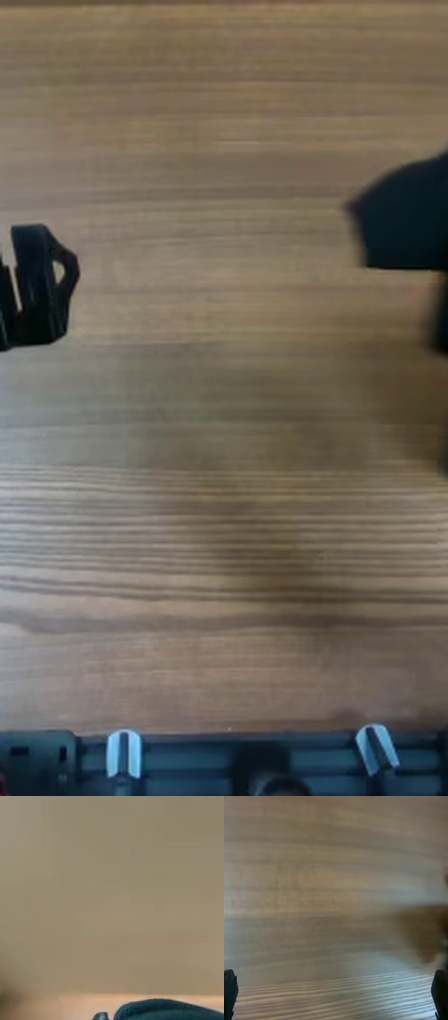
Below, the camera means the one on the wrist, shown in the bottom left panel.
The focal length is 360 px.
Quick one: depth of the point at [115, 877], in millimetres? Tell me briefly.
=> The point at [115, 877] is at a depth of 624 mm.
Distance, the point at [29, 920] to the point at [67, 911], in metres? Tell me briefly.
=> The point at [29, 920] and the point at [67, 911] sit about 0.125 m from each other.
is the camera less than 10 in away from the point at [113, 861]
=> No
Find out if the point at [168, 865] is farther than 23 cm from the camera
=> Yes
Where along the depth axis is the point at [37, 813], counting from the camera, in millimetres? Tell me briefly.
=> The point at [37, 813] appears at a camera distance of 590 mm.
